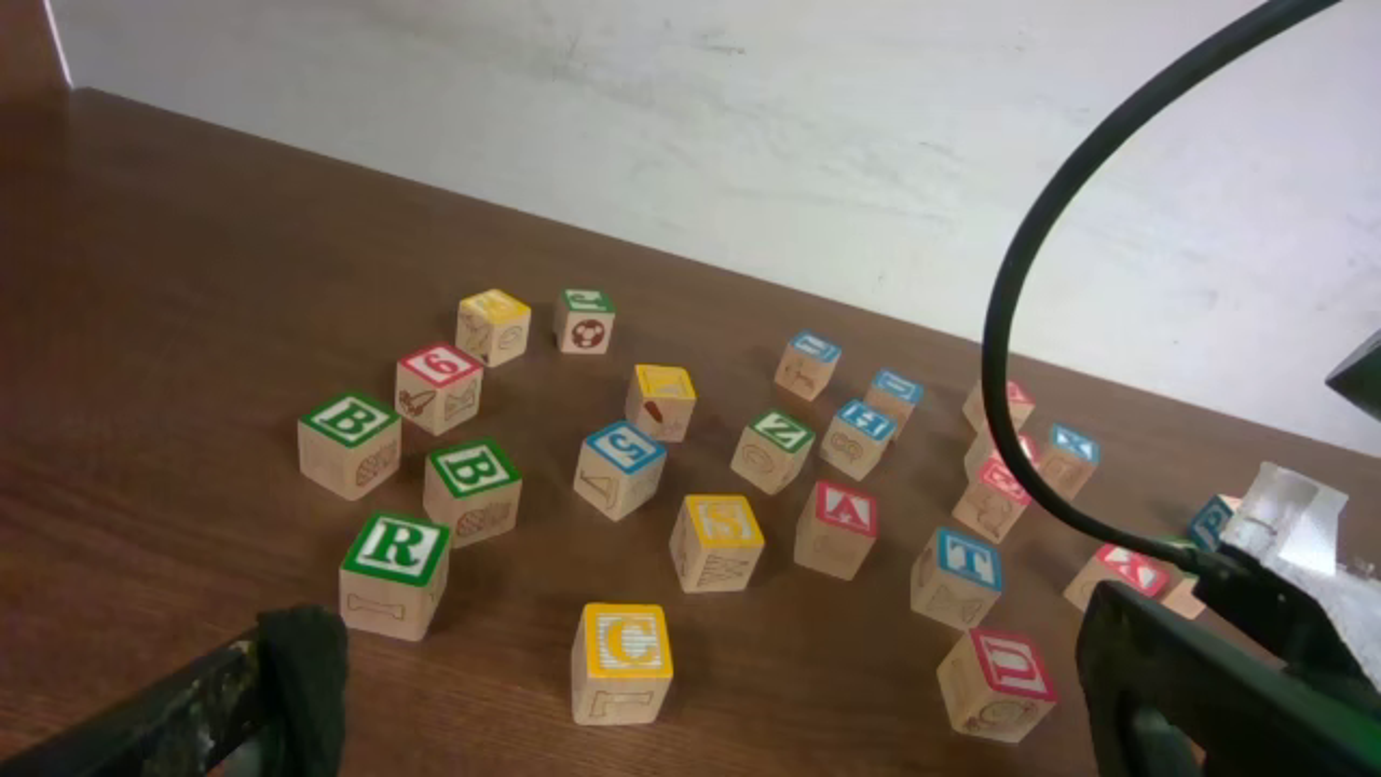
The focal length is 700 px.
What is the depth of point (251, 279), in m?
0.42
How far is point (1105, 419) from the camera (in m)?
0.56
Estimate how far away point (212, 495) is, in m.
0.28
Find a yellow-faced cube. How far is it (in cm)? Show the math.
Pixel: (717, 536)
Opposite edges: (716, 495), (716, 590)
Size in the image = 590 - 495 = 95 px
Real size ≈ 4.1 cm
Distance = focal length * real size / size in the image = 700 * 4.1 / 95 = 30.2 cm
